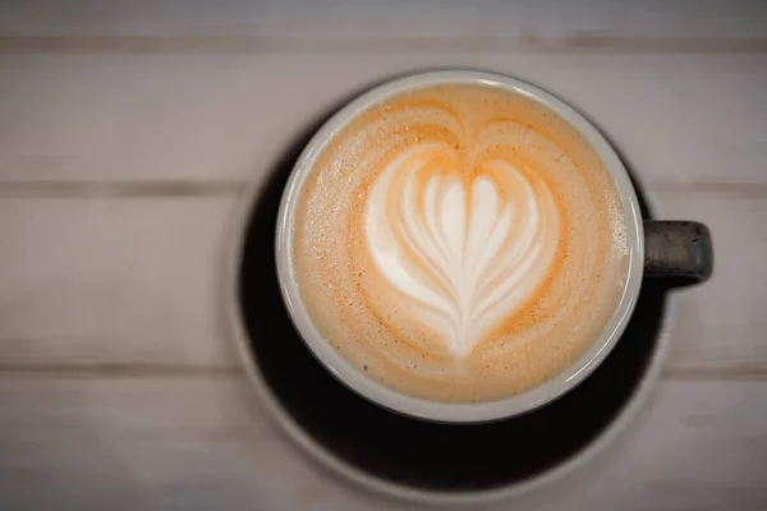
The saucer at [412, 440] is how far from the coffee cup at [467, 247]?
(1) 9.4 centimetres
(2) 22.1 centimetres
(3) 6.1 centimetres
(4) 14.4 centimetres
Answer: 3
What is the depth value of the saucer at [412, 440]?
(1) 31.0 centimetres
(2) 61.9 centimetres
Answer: 1
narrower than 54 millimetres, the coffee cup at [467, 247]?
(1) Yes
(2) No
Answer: 2
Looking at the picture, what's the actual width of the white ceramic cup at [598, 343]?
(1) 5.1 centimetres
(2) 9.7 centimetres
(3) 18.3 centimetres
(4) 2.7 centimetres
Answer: 2
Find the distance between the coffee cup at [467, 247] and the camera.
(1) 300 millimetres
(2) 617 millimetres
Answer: 1
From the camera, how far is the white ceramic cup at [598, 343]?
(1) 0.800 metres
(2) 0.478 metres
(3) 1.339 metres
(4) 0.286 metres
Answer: 4
